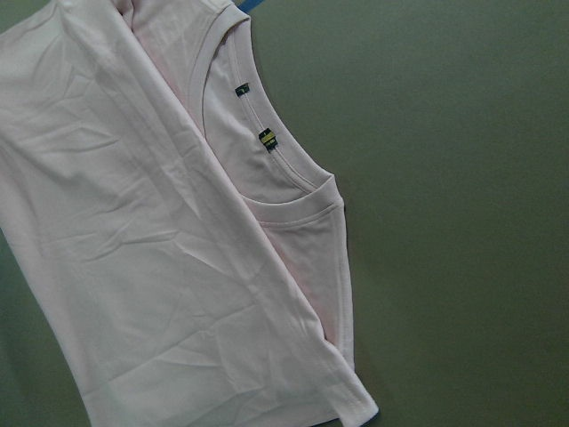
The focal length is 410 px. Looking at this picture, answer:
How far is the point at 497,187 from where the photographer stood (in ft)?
0.91

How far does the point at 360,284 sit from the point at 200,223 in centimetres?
15.2

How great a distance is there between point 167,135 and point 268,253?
0.15 metres

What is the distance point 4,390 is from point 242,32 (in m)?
0.51

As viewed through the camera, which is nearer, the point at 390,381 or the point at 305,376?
the point at 390,381

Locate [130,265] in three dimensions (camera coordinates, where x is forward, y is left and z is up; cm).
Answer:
(40.9, 15.5, -5.3)

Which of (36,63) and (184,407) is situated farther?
(36,63)

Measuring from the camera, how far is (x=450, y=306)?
29.1 centimetres

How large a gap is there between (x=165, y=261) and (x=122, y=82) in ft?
0.59

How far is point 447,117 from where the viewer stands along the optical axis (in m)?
0.29

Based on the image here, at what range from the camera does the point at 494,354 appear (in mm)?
281

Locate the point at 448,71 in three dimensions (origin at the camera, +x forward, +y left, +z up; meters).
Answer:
(0.285, -0.113, 0.097)

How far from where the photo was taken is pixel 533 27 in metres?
0.26

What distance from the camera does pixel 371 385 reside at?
12.48 inches

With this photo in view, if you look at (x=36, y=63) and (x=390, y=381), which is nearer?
(x=390, y=381)

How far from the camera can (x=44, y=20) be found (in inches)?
17.59

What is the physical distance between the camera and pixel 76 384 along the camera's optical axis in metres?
0.44
